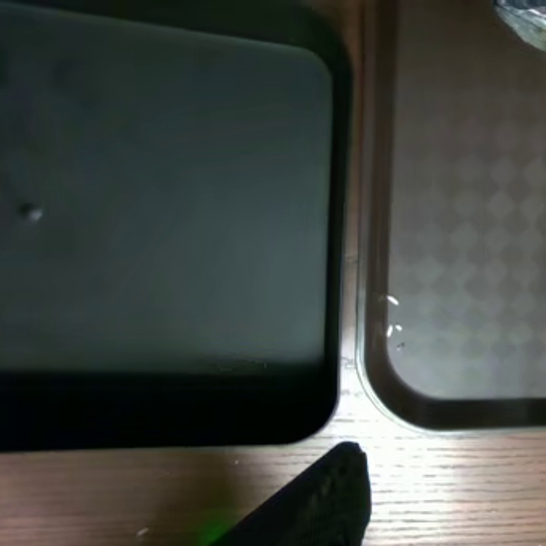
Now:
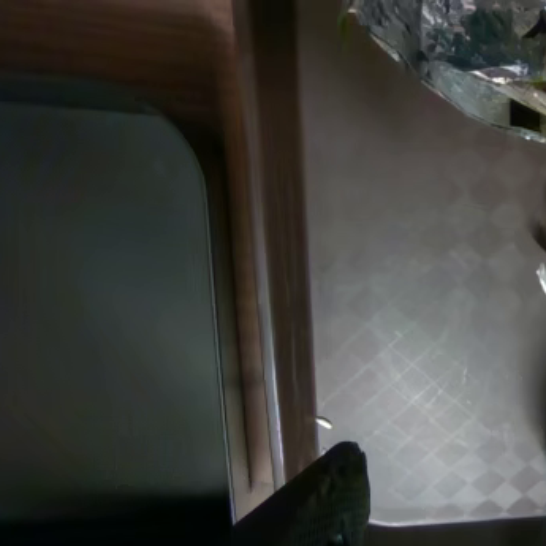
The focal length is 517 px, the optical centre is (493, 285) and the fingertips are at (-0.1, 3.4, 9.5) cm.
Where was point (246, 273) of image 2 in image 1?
[350, 176]
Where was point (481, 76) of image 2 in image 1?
[535, 13]
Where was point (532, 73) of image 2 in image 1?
out of view
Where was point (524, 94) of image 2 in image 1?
out of view
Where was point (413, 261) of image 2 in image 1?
[469, 168]
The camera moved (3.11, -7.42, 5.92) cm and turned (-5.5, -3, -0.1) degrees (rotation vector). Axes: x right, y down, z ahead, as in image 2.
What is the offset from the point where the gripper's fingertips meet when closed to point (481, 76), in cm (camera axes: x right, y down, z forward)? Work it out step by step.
In image 1: (535, 13)
Lens distortion: small
Corrected for the turn = (535, 13) rotated by (5.5, 3, 0.1) degrees = (566, -56)
Disparity in y = -56 - 76 = -132 px
Pixels from centre = -56 - 285 = -341 px
Depth = (focal length × move down - pixels from centre × move ahead) / disparity = (517 × (-7.42) - (-341) × 5.92) / (-132) = (-3836.14 - (-2018.72)) / (-132) = -1817.42 / (-132) = 13.8 cm
Right of the camera = (x - centre x) × depth / focal length = (481 - 493) × 13.8 / 517 = -0.3 cm
Down from the camera = (y - centre y) × depth / focal length = (76 - 285) × 13.8 / 517 = -5.6 cm
Offset = (right, down, depth) - fingertips = (-0.3, -5.6, 13.8) - (-0.1, 3.4, 9.5) = (-0.2, -9.0, 4.3) cm
Between the fingers? no
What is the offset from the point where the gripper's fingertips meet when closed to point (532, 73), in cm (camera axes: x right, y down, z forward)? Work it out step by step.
In image 1: out of view, so can't triangulate
Depth by eye ≈ 13.4 cm
Right of the camera = (x - centre x) × depth / focal length = (532 - 493) × 13.4 / 517 = 1.0 cm
Down from the camera = (y - centre y) × depth / focal length = (73 - 285) × 13.4 / 517 = -5.5 cm
Offset = (right, down, depth) - fingertips = (1.0, -5.5, 13.4) - (-0.1, 3.4, 9.5) = (1.1, -8.9, 3.9) cm
Between the fingers? no
